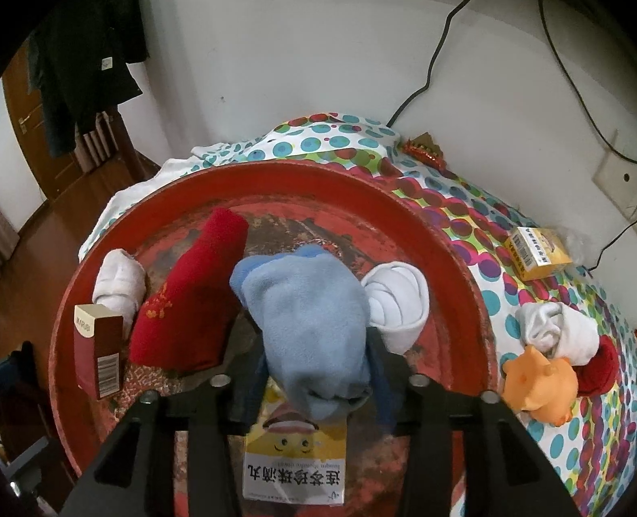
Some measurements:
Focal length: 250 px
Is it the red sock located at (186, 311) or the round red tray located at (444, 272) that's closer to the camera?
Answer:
red sock
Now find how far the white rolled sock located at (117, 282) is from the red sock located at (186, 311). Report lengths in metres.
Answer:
0.082
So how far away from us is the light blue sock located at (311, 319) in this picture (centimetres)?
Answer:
9.4
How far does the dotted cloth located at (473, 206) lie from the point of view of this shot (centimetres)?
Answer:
25.4
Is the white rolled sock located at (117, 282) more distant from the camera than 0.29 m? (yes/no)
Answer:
No.
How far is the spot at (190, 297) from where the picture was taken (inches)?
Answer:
4.8
